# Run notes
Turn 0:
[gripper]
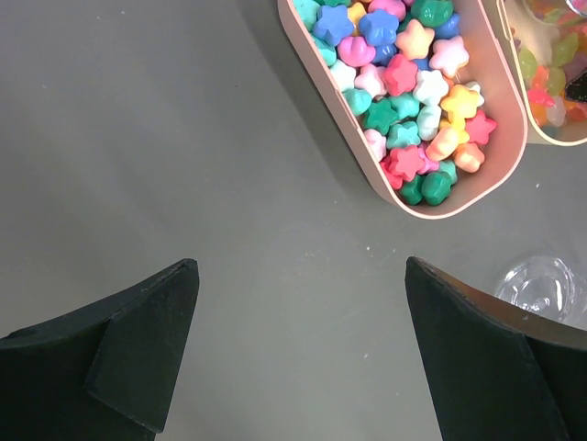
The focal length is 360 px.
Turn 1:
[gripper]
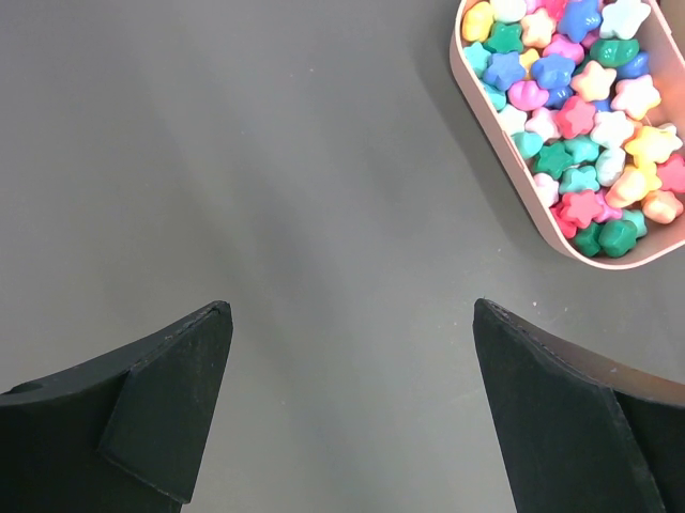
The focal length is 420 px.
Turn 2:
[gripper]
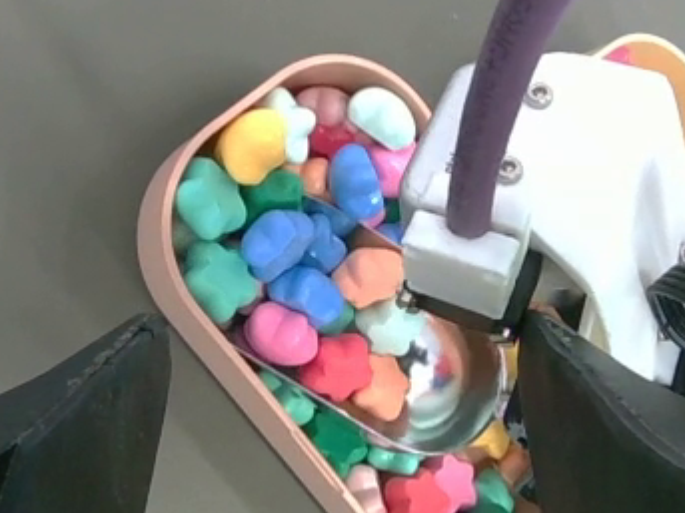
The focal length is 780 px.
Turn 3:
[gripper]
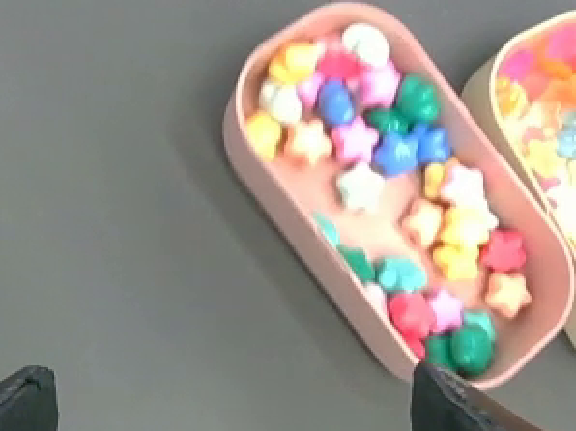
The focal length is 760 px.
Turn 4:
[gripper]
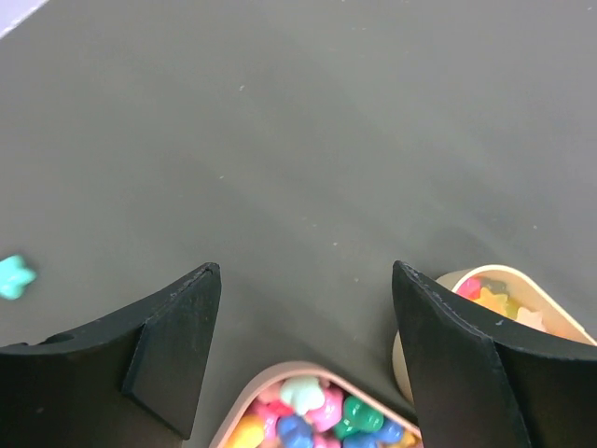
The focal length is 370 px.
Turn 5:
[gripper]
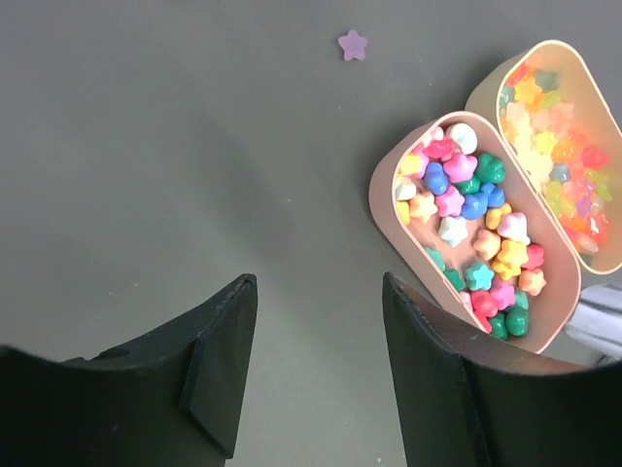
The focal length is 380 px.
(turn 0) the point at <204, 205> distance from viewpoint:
24.7 cm.
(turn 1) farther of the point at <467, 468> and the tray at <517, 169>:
The point at <467, 468>.
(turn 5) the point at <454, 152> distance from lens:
27.9 cm.
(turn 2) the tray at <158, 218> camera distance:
22.0 cm.
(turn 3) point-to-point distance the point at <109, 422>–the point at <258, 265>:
10.4 cm.
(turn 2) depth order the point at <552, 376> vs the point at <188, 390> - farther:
The point at <188, 390>.
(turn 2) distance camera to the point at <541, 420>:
12.8 cm.
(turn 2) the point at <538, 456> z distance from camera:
13.2 cm.
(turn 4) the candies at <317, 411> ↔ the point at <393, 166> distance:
17.0 cm.
